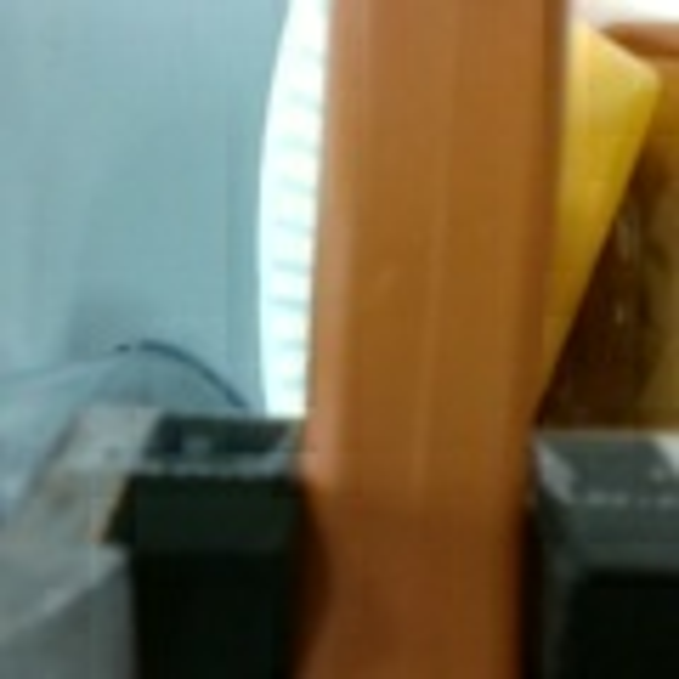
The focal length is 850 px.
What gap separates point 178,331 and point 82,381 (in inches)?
1.61

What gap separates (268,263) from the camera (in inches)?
7.54

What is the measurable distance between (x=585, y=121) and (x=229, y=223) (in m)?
0.151

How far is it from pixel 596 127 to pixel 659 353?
0.031 metres

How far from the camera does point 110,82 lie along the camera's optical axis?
0.976ft

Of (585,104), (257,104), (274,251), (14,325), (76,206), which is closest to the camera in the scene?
(585,104)

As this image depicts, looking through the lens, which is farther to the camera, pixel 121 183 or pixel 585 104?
pixel 121 183

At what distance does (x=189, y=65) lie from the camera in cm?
25.3

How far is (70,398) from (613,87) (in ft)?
0.713

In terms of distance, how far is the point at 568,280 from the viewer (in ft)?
0.375

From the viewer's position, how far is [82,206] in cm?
33.1

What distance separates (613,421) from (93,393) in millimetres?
211

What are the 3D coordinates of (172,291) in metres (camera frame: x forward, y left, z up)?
(0.280, 0.064, 0.025)

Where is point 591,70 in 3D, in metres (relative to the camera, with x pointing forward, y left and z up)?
(0.113, -0.029, 0.039)

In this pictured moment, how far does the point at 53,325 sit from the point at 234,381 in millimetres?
153

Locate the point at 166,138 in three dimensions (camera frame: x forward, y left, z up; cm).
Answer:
(27.0, 6.3, 7.2)

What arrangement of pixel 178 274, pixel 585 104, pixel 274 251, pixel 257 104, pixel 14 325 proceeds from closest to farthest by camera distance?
1. pixel 585 104
2. pixel 274 251
3. pixel 257 104
4. pixel 178 274
5. pixel 14 325

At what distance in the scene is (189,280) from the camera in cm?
27.0

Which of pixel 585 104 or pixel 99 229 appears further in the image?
pixel 99 229

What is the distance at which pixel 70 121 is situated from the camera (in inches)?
12.93

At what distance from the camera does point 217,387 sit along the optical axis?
0.846 ft

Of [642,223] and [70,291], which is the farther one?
[70,291]

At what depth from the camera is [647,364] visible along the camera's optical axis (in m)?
0.117
